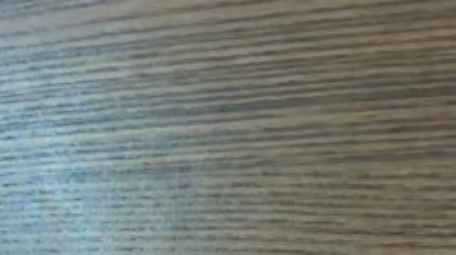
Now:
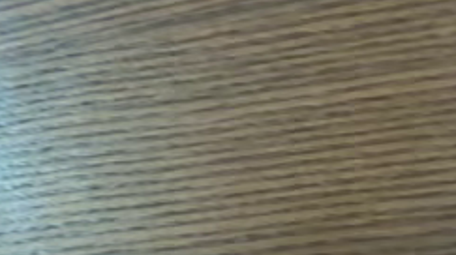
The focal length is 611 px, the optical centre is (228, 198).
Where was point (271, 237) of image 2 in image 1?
out of view
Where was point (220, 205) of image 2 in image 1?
out of view
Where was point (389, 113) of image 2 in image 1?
out of view
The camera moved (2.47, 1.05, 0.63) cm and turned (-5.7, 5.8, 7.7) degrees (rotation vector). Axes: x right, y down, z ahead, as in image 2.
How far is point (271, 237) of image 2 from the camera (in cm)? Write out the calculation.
Same point in image 1: out of view, so can't triangulate
Depth ≈ 11.6 cm
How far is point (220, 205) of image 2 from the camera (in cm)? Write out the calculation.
Same point in image 1: out of view, so can't triangulate
Depth ≈ 11.8 cm
